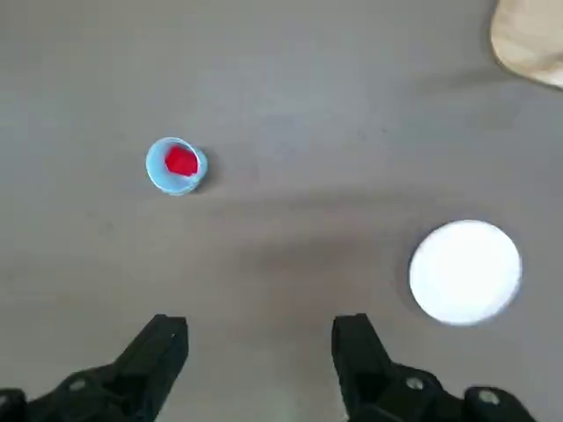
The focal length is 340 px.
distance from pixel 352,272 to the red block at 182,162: 337 millimetres
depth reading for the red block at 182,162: 517 millimetres
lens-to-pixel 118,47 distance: 526 millimetres
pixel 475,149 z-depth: 548 millimetres
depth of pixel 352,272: 593 millimetres
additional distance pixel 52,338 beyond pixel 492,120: 90 millimetres
